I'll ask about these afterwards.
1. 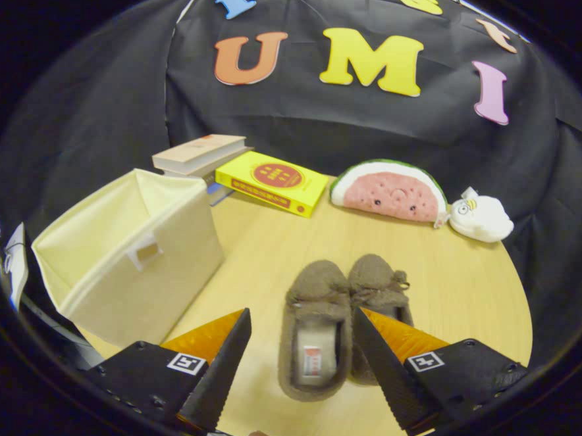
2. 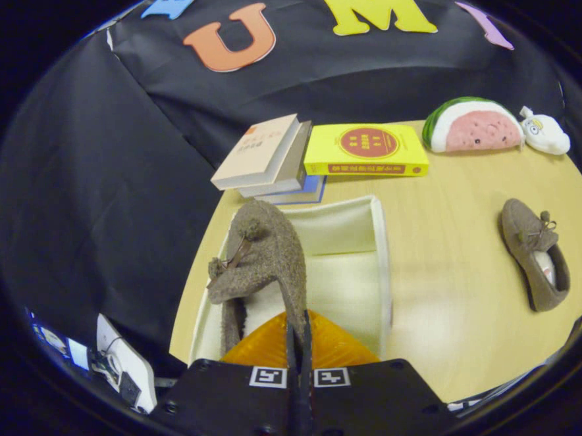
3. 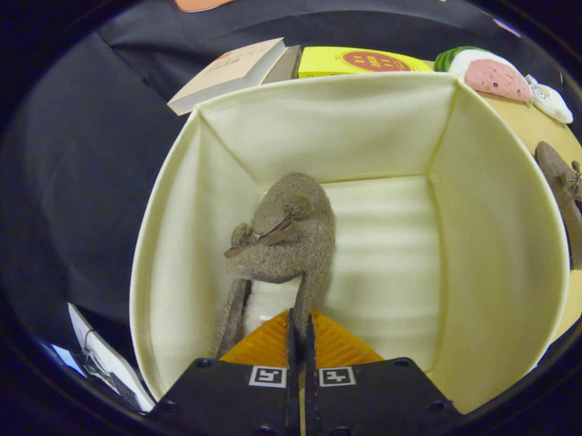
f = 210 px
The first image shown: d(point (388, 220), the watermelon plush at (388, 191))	0.094 m.
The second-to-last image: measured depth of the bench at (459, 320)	0.190 m.
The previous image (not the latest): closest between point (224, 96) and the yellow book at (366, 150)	The yellow book at (366, 150).
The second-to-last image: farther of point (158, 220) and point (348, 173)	Point (158, 220).
